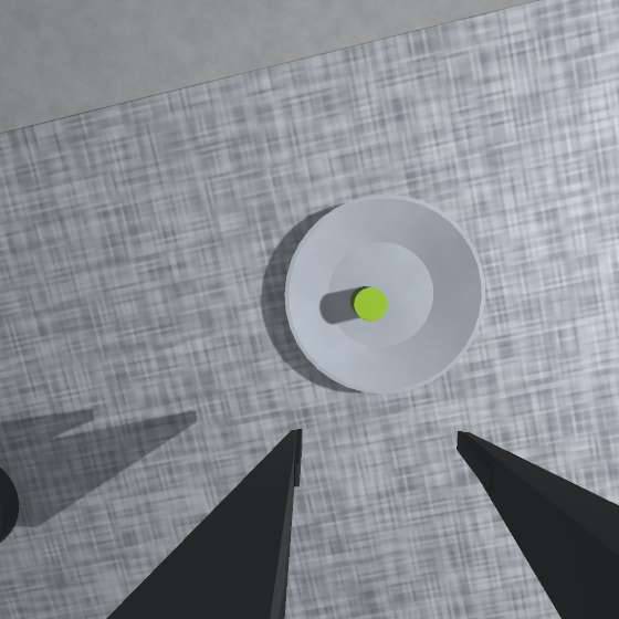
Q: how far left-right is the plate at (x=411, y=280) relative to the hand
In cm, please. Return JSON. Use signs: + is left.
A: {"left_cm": -5.0}
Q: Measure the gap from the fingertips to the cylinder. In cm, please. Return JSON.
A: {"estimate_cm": 12.8}
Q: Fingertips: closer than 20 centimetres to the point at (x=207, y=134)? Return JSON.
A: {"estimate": false}
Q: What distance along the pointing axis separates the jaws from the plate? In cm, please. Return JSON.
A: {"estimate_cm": 15.1}
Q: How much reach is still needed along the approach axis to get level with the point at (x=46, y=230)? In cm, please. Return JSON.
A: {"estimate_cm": 16.1}
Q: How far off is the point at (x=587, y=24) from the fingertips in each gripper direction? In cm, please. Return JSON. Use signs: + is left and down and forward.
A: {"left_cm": -17.7, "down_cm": -24.6, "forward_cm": 16.2}
